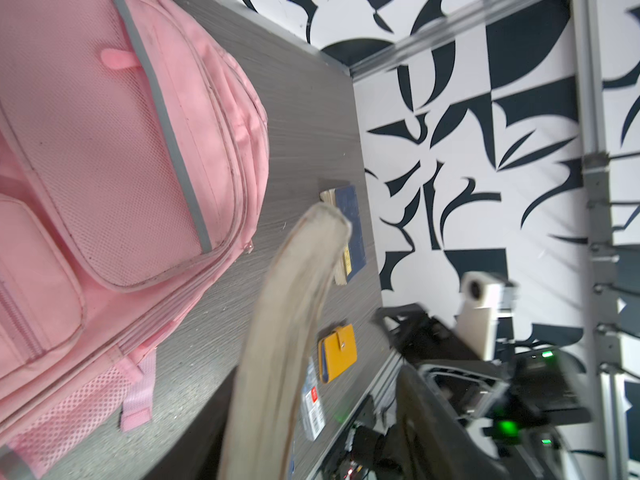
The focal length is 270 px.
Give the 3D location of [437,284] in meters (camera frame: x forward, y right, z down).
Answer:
(0.719, 0.311, 0.108)

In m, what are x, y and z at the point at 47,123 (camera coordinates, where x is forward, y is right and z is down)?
(0.181, -0.186, -0.074)

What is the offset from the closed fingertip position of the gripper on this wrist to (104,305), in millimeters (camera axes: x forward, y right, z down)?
(111, -164, -1)

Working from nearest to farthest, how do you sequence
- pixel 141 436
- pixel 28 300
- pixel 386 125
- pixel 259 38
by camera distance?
pixel 28 300 < pixel 141 436 < pixel 259 38 < pixel 386 125

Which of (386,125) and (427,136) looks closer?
(427,136)

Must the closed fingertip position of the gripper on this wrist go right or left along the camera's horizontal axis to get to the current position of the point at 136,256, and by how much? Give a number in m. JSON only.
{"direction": "left", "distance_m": 0.152}

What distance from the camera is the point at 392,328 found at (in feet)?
1.191

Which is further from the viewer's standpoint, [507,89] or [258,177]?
[507,89]

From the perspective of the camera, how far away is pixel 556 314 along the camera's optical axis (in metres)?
0.583

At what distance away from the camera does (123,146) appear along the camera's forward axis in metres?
0.218

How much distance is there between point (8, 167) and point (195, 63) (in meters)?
0.159

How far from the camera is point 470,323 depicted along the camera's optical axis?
303 millimetres

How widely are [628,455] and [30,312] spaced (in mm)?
960

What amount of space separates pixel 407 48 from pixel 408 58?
0.078ft

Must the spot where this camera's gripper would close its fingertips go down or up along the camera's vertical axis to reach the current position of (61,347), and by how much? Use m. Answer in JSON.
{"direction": "down", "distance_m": 0.020}

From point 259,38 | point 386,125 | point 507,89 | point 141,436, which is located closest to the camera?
point 141,436

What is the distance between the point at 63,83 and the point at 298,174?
337mm

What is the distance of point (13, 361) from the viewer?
6.60 inches

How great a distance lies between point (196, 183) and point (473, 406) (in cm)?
33.1

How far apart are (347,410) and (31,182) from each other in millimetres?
595

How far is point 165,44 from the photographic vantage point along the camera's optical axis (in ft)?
0.748

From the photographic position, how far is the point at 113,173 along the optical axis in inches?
8.39

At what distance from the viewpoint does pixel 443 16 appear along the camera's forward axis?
571 millimetres

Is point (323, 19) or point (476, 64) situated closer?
point (323, 19)

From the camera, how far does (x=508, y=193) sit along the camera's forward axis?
59.0 cm

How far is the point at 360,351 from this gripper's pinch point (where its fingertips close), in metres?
0.579

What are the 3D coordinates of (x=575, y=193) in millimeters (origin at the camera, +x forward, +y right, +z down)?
(527, 505, -87)
